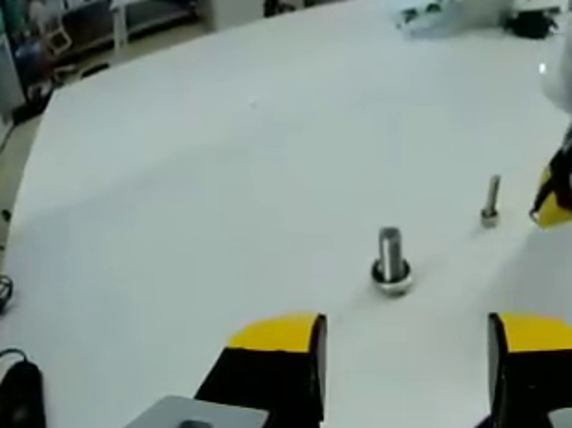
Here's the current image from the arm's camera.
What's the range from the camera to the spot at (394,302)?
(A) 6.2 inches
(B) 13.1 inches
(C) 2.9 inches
B
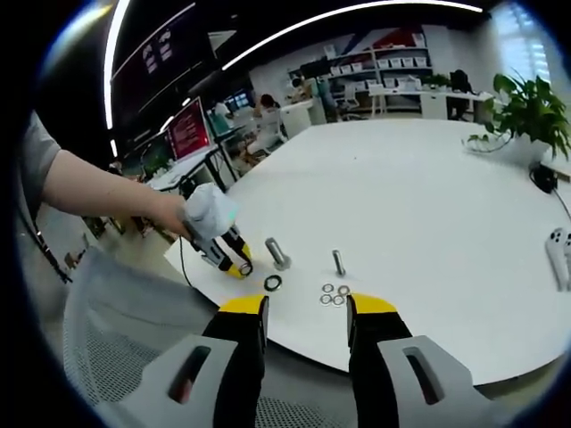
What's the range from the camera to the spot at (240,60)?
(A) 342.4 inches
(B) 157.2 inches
B
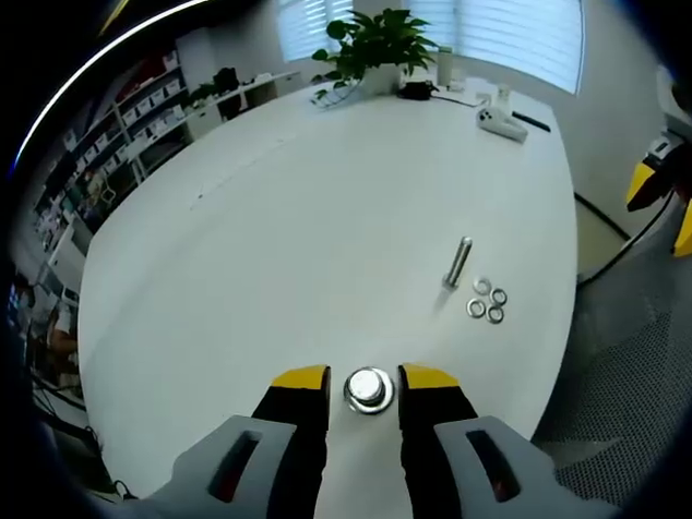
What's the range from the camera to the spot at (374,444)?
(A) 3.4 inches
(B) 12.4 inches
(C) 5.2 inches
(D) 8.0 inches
C
